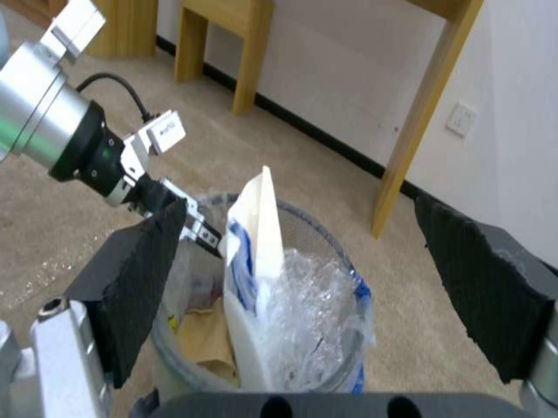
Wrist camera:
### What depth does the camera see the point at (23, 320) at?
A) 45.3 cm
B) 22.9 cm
A

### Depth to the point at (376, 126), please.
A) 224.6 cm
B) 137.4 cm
B

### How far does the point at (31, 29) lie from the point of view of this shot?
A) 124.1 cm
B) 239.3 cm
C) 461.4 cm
A

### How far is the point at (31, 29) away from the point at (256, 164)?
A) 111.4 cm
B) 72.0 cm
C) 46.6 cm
A

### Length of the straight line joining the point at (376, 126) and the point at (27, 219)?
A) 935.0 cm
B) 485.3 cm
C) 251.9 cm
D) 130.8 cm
D

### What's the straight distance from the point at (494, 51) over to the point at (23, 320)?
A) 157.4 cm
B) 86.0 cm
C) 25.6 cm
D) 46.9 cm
A

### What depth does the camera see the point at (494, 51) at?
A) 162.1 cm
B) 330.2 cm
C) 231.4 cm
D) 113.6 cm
D

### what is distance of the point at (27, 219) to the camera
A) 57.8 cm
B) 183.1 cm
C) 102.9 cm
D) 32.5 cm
A

